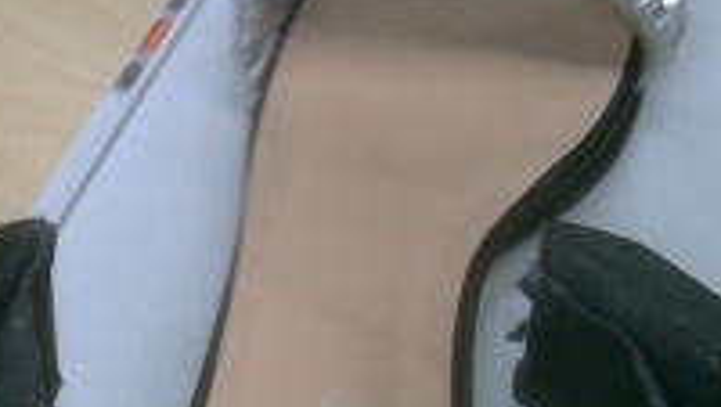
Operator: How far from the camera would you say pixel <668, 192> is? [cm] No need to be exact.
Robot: approx. 37 centimetres
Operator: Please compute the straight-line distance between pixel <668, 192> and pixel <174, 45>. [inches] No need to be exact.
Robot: approx. 10 inches
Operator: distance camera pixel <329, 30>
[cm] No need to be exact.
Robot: approx. 31 centimetres
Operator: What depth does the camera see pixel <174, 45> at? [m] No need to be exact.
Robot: approx. 0.40 metres
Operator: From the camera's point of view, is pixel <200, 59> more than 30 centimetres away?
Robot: yes
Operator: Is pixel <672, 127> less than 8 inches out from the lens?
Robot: no
